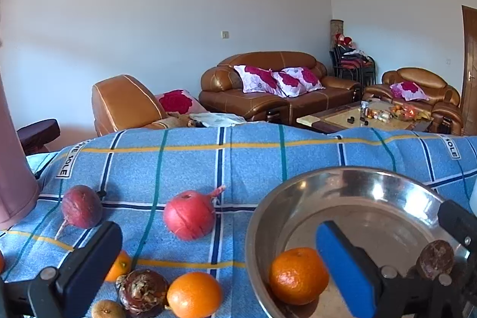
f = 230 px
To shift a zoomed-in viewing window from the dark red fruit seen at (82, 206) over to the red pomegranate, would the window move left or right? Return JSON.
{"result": "right"}

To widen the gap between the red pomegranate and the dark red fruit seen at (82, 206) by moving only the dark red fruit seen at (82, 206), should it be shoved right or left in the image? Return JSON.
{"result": "left"}

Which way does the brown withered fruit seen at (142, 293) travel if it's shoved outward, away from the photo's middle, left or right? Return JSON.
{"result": "left"}

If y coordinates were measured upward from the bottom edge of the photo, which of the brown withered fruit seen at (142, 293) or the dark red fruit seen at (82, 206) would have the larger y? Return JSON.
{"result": "the dark red fruit"}

